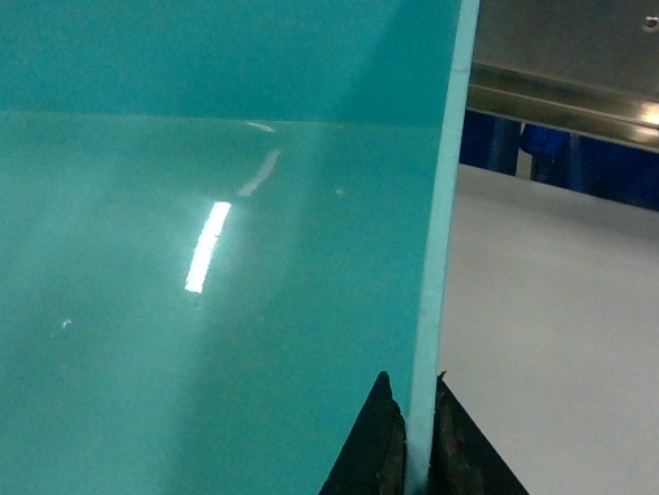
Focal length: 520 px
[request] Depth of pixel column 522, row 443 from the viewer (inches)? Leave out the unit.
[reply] 12.0
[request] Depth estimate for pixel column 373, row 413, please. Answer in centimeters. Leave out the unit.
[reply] 8.4
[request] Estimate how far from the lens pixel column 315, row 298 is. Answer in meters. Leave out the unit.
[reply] 0.200
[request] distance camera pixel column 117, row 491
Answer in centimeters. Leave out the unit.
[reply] 18.5
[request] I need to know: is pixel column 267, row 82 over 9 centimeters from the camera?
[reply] Yes
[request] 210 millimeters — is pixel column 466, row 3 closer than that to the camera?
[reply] Yes
